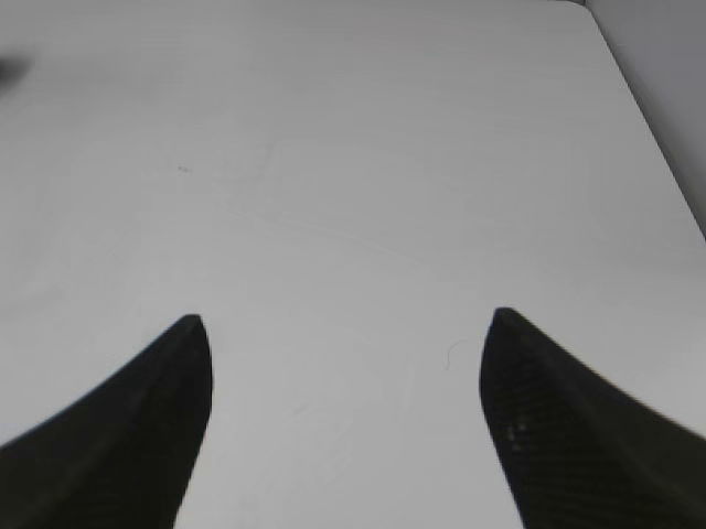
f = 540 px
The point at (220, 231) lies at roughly 399 millimeters from the camera.
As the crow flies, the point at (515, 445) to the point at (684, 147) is 446 millimeters.
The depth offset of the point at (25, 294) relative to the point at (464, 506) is 72 millimeters.
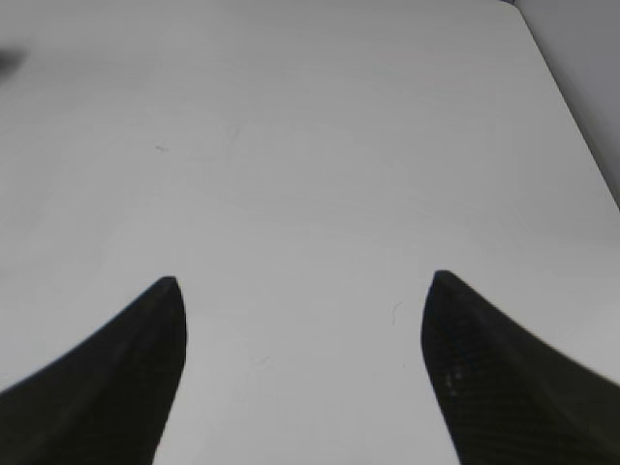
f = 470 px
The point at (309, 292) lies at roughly 352 millimeters from the camera.
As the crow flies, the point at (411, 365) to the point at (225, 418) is 125 millimeters.
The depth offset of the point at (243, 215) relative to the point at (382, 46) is -145 millimeters.
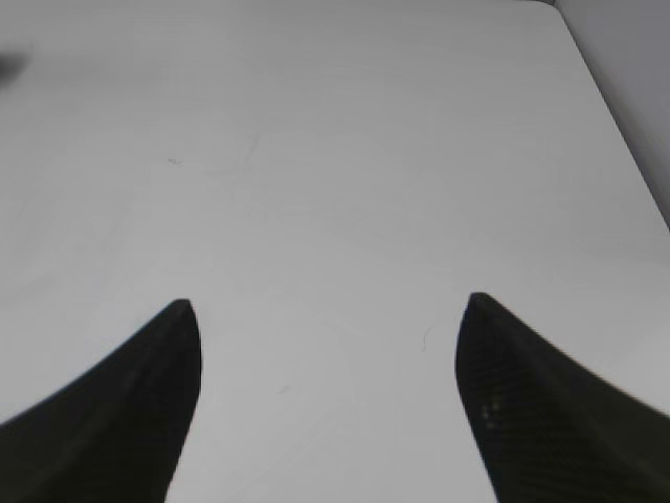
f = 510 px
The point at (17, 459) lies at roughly 62 millimeters from the camera.
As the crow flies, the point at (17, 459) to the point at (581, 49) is 628 millimeters.
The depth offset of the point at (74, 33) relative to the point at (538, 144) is 84 millimeters.
